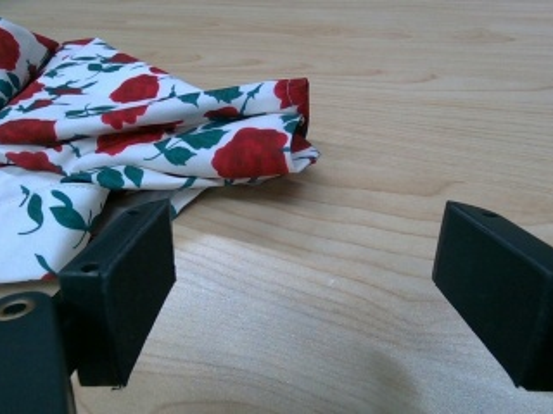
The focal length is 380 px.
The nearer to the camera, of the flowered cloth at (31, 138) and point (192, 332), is point (192, 332).
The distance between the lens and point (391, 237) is 15.2 centimetres.
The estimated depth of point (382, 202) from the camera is 16.5 centimetres.
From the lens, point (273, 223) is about 16.2 centimetres away.
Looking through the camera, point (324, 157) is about 19.0 centimetres away.
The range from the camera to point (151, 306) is 8.2 centimetres.
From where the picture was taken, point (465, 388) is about 11.1 centimetres away.
